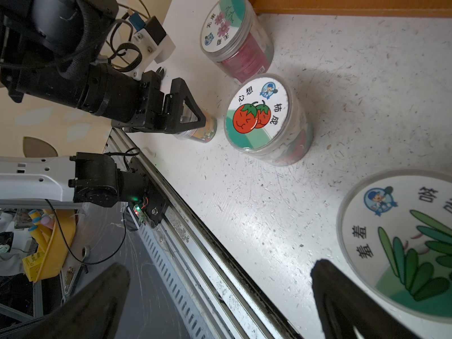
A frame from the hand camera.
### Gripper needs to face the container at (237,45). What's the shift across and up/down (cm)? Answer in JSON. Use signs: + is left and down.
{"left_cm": -3, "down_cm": -11}

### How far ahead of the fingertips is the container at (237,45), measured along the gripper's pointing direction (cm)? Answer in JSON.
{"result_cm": 23}

